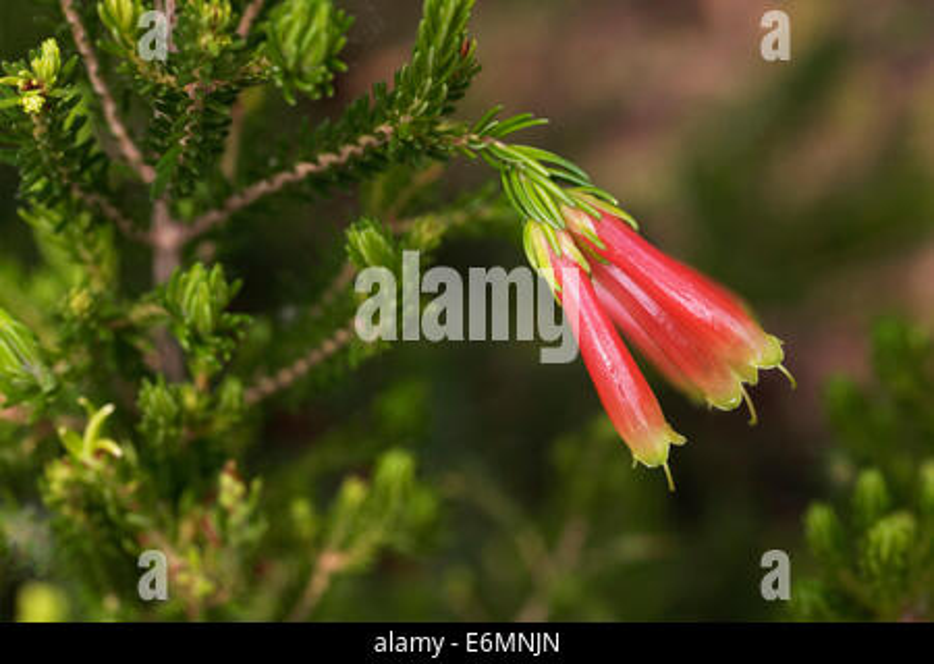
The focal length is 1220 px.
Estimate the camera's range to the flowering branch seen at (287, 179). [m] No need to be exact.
around 0.14 m
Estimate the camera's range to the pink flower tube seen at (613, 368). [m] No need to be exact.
around 0.12 m
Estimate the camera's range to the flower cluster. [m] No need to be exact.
around 0.12 m
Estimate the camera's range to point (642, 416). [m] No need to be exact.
around 0.12 m
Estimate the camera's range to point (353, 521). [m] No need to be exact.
around 0.16 m
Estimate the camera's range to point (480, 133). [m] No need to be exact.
around 0.12 m
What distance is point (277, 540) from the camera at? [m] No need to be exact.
around 0.17 m
